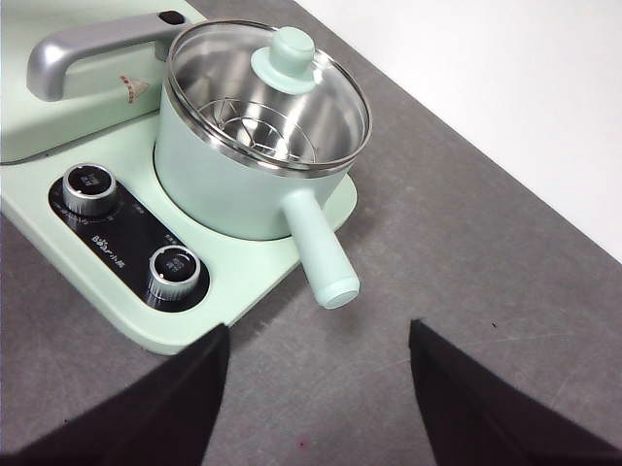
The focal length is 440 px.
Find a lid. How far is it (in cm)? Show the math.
Location: (238, 70)
Edges: (167, 84), (369, 113)
Apparent size = sqrt((369 - 167)^2 + (113 - 84)^2) = 204 px
Real size ≈ 15.8 cm
Distance = focal length * real size / apparent size = 440 * 15.8 / 204 = 34.1 cm
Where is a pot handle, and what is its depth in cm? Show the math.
Location: (331, 276)
Edges: (289, 193), (344, 304)
Apparent size = sqrt((344 - 289)^2 + (304 - 193)^2) = 124 px
Real size ≈ 8.7 cm
Distance = focal length * real size / apparent size = 440 * 8.7 / 124 = 30.9 cm
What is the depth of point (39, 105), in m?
0.31
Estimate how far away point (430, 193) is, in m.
0.58
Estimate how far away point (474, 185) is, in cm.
63.5
